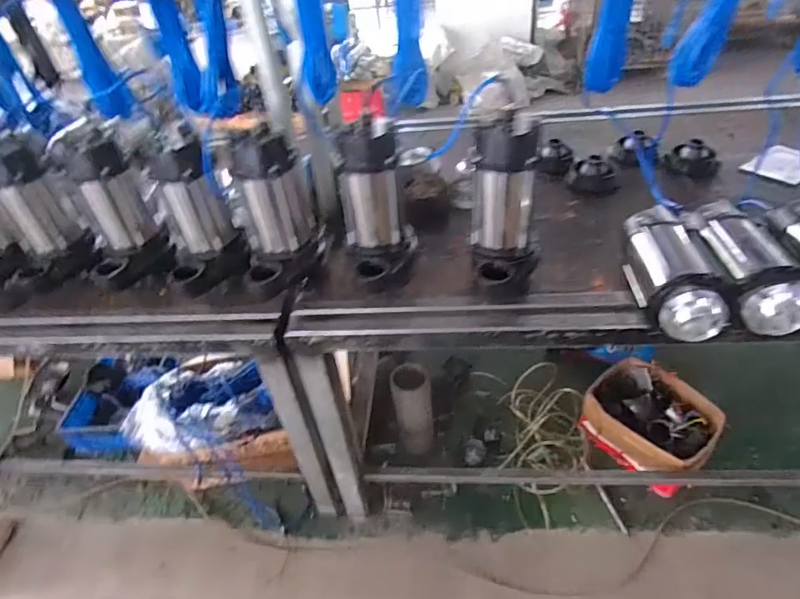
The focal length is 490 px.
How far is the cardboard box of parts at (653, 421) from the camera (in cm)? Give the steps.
Edges: (595, 380), (706, 462)
True size ≈ 43.5 cm
Size in pixels = √((706 - 595)² + (462 - 380)²) = 138 px
Depth = focal length · true size / size in pixels = 490 · 43.5 / 138 = 154.5 cm
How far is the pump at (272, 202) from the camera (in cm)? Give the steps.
Edges: (263, 128), (286, 289)
True size ≈ 32.9 cm
Size in pixels = √((286 - 263)² + (289 - 128)²) = 163 px
Depth = focal length · true size / size in pixels = 490 · 32.9 / 163 = 98.9 cm
